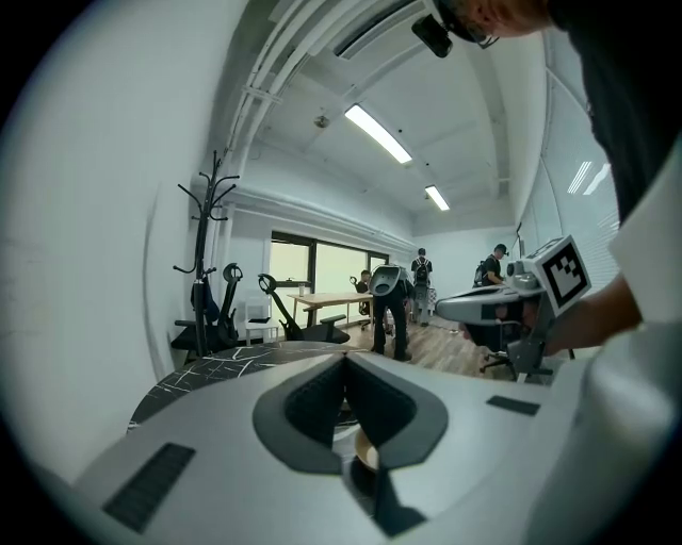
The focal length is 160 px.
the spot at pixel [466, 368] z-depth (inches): 57
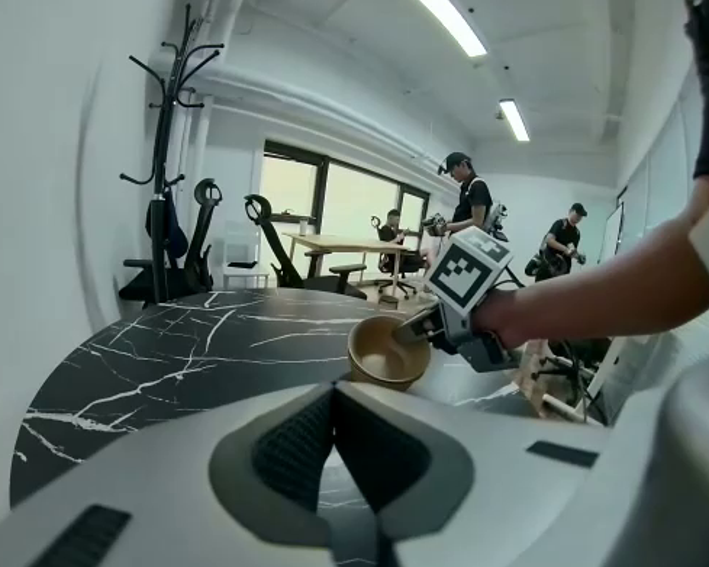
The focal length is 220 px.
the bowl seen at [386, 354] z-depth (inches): 14
